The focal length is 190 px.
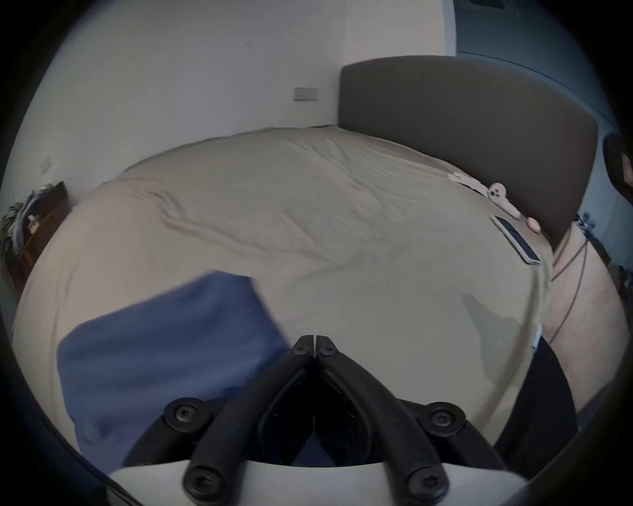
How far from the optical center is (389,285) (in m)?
0.177

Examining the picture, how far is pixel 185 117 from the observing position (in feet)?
2.551

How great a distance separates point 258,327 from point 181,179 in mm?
500

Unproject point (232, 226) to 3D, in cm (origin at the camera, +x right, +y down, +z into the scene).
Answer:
(-11.8, -3.9, 24.2)

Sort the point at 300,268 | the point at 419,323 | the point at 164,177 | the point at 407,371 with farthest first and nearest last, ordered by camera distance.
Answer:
the point at 164,177 → the point at 300,268 → the point at 419,323 → the point at 407,371

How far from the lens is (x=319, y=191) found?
32.3cm

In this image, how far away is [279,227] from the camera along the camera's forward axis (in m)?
0.242

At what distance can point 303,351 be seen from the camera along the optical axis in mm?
86

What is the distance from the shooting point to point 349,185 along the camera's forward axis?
1.142 feet

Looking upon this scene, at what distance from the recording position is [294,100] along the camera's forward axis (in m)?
1.003

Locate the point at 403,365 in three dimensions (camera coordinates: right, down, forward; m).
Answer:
(0.068, 0.088, 0.121)

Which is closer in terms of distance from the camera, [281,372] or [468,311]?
[281,372]

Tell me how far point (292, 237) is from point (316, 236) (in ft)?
0.096

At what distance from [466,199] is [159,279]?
60.4cm

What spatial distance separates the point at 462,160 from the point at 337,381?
827 mm

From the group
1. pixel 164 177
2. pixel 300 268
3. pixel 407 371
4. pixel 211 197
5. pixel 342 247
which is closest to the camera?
pixel 407 371

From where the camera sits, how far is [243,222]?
9.78 inches

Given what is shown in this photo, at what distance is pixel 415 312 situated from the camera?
0.155 m

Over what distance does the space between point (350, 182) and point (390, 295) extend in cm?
26.4

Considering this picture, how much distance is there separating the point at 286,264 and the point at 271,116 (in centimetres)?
129.0

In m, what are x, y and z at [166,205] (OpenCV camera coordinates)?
(-0.307, -0.100, 0.297)

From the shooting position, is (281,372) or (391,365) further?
(391,365)

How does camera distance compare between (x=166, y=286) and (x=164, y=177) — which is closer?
(x=166, y=286)
